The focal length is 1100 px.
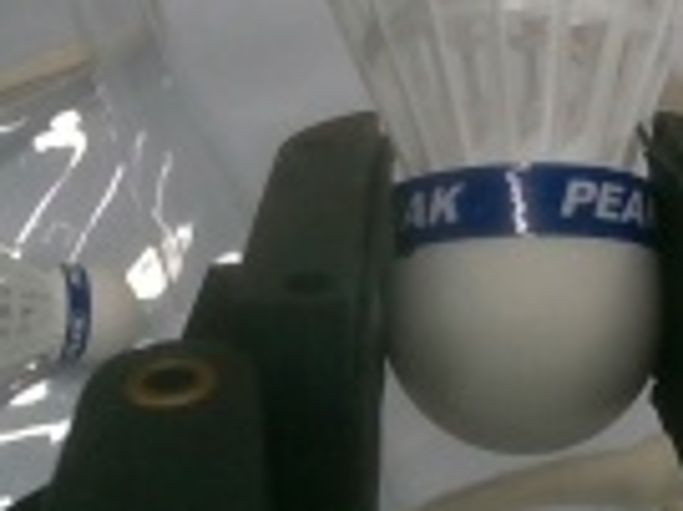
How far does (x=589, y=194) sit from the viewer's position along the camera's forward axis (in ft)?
0.271

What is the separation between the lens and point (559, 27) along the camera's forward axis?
79 millimetres

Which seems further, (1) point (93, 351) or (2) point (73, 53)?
(2) point (73, 53)

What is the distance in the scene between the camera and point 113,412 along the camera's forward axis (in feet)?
0.227

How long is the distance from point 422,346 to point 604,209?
0.058 feet

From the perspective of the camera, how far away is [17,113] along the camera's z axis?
33.1 centimetres

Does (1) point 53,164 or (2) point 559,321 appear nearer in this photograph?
(2) point 559,321

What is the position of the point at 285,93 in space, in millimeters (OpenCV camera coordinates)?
(-18, -53, 354)

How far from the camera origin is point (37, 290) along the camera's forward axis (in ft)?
1.012

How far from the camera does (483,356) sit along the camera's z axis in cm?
8.3

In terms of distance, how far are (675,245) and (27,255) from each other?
0.859 ft

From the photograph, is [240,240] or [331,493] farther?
[240,240]

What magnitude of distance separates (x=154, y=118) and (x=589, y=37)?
27.4 centimetres

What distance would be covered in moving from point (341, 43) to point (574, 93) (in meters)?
0.289

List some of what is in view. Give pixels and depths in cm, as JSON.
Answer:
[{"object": "white shuttlecock", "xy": [518, 43], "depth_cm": 7.9}]

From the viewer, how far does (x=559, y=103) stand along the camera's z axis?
0.081 m

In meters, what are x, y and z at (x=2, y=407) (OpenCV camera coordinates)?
(-0.091, 0.040, 0.310)

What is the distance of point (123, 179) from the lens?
33.4cm
